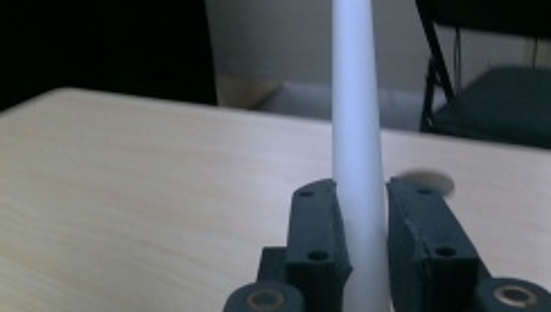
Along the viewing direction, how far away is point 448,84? That's 42.8 in.
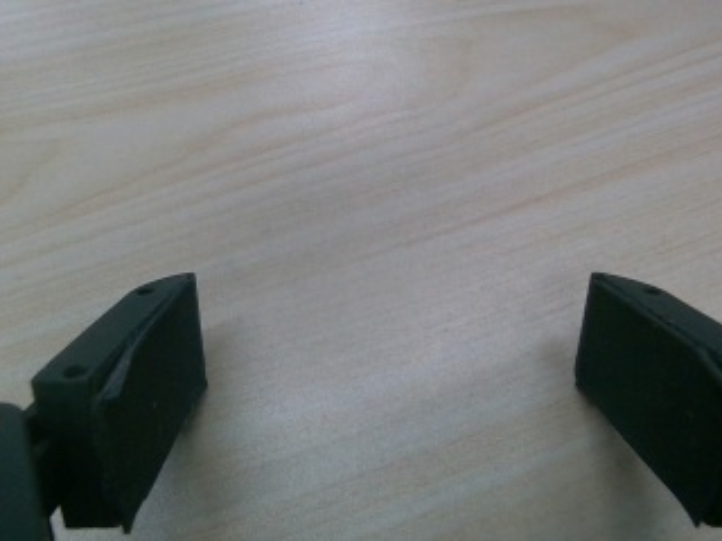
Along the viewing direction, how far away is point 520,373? That's 4.4 in.
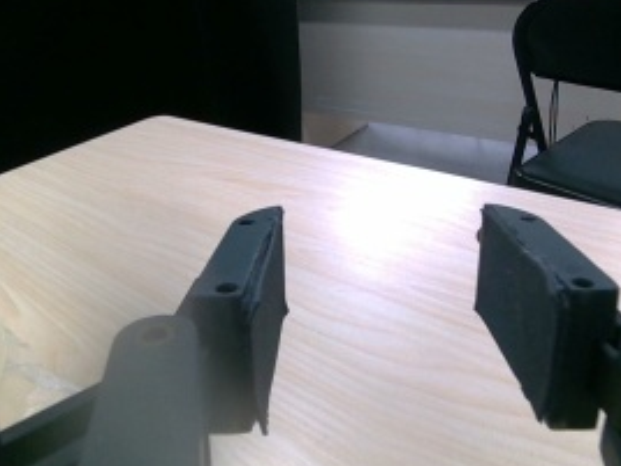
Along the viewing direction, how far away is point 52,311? That's 14.7 in.
